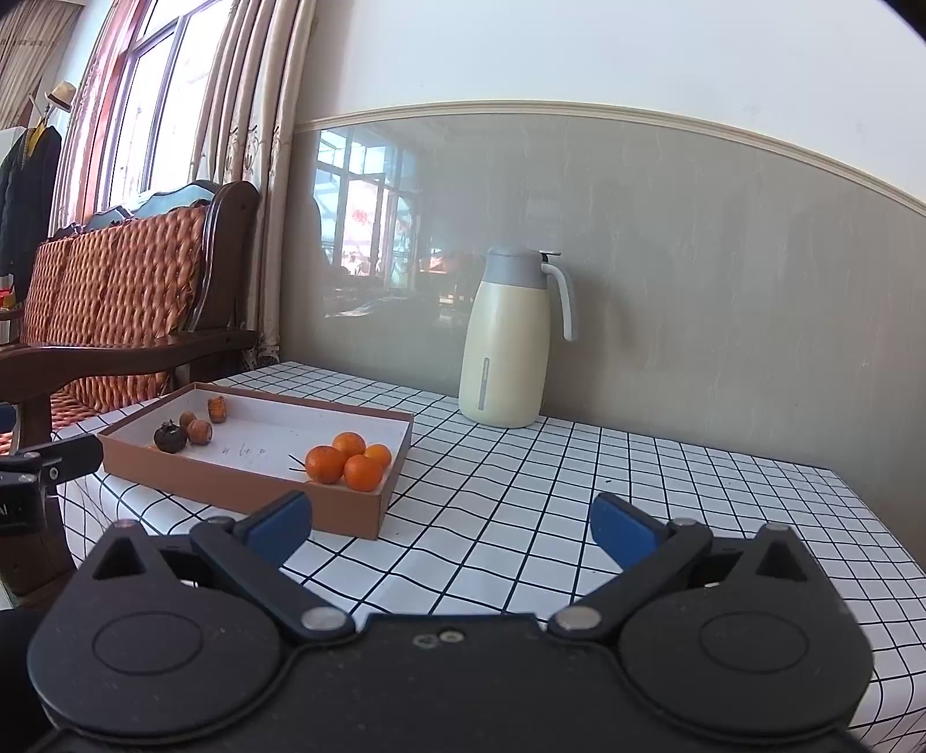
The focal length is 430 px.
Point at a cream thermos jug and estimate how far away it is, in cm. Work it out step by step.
Position in the image: (510, 342)
Opposite edges: (504, 427), (536, 250)
Apparent size = sqrt((536 - 504)^2 + (427 - 250)^2) = 180 px
Physical size ≈ 26.8 cm
Depth = focal length * physical size / apparent size = 430 * 26.8 / 180 = 64.0 cm
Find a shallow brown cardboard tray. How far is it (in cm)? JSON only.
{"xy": [243, 493], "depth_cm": 35.1}
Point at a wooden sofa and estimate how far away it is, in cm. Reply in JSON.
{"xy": [116, 307], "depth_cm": 86.2}
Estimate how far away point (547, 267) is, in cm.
60.3
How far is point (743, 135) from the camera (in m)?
0.528
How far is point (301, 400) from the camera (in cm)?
54.5
